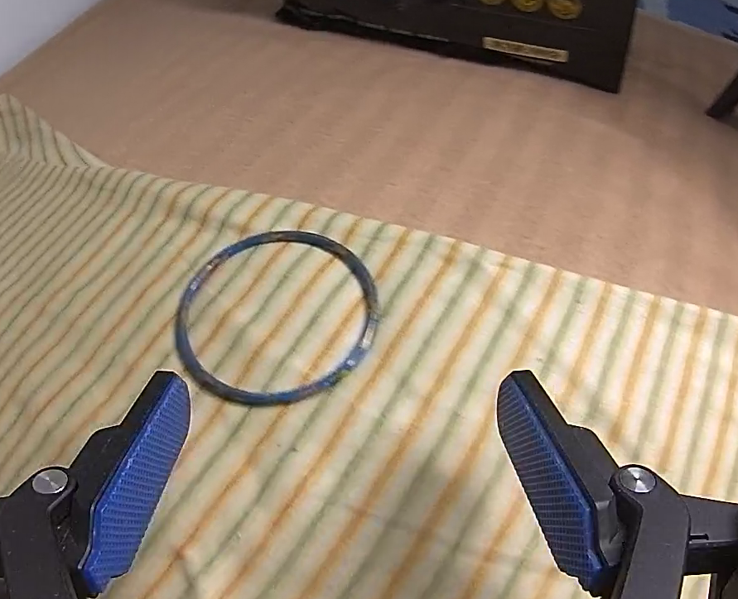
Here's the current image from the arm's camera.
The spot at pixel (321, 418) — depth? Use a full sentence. From the lens, the spot at pixel (321, 418) is about 15.2 centimeters away.
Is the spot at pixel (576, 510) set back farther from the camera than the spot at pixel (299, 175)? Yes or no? No
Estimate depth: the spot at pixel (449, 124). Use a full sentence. From the lens, the spot at pixel (449, 124) is about 22.9 centimeters away.
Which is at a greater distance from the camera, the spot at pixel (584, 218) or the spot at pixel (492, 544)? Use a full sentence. Given the spot at pixel (584, 218) and the spot at pixel (492, 544), the farther one from the lens is the spot at pixel (584, 218).
